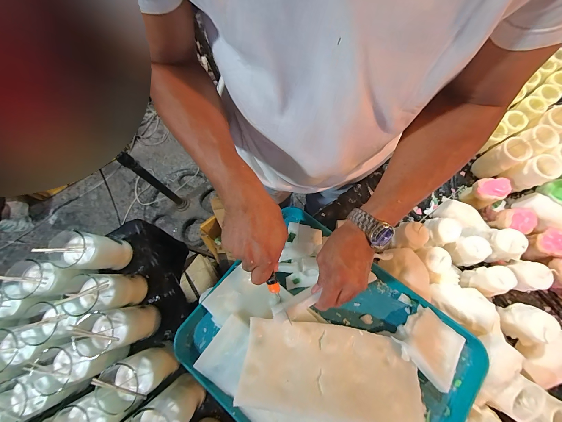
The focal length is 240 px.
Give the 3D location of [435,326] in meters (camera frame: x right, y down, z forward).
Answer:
(0.274, 0.205, 0.426)

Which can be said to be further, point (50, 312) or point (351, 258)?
point (50, 312)

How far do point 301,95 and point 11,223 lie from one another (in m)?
2.094

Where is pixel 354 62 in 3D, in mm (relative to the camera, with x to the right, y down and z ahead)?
(65, -132, 213)

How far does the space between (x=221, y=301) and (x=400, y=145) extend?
0.394 m

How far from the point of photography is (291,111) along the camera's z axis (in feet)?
0.953

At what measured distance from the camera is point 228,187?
13.04 inches

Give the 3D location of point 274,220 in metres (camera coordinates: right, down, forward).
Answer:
(-0.008, 0.013, 0.332)

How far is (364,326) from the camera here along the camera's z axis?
449 mm

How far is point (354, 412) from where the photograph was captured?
350mm

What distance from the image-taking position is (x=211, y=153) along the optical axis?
32.7 cm

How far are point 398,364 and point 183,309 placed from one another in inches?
17.00

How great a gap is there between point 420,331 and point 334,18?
47.1 centimetres

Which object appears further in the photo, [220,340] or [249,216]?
[220,340]

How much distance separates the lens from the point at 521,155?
56.6 cm

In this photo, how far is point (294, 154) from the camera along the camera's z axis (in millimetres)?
363

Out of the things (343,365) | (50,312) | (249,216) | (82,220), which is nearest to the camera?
(249,216)

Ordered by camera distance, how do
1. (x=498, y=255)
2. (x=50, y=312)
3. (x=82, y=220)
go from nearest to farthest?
(x=50, y=312), (x=498, y=255), (x=82, y=220)

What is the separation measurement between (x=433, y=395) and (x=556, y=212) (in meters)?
0.500

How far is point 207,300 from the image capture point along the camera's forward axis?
1.423 ft

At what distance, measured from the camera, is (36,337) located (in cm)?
43.8

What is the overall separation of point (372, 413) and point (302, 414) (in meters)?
0.104

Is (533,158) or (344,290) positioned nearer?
(344,290)
